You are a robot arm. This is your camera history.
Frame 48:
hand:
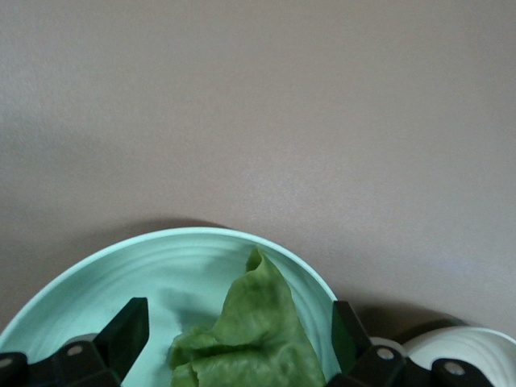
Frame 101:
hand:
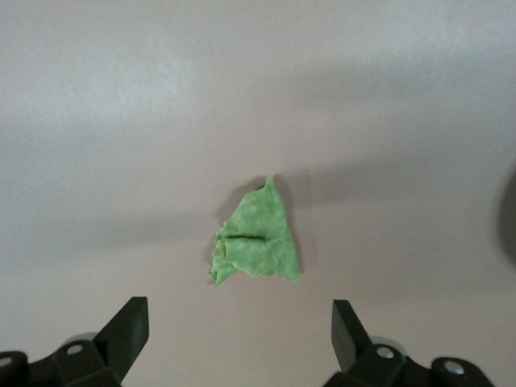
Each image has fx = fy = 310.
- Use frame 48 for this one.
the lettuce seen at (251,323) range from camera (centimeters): 16.7
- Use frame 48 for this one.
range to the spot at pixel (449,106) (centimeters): 23.9
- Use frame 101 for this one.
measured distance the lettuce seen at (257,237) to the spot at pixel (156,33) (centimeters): 20.0
